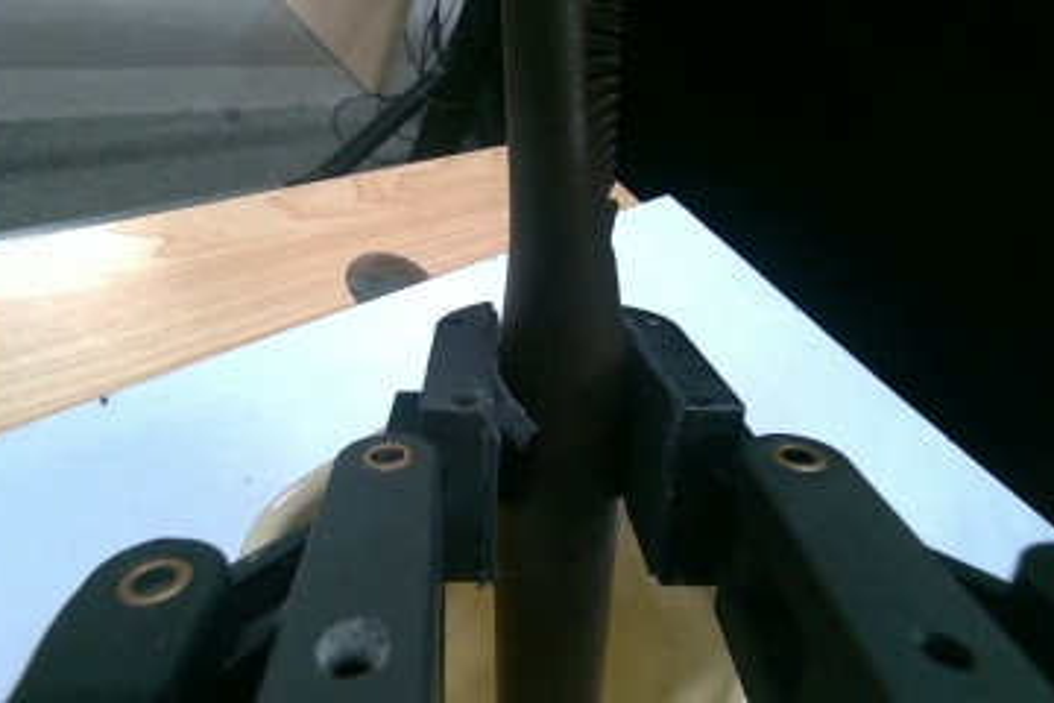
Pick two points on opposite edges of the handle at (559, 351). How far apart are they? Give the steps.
Actual span: about 1.8 cm
Endpoints: (498, 351), (624, 352)
Apparent span = sqrt((624 - 498)^2 + (352 - 351)^2) = 126 px
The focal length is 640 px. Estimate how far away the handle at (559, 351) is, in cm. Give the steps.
Distance = focal length * actual span / apparent span = 640 * 1.8 / 126 = 9.1 cm
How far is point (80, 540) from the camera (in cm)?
18.8
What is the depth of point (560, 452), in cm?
9.1
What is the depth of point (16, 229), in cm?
105.1
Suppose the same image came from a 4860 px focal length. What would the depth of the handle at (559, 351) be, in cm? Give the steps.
Distance = focal length * actual span / apparent span = 4860 * 1.8 / 126 = 69.4 cm
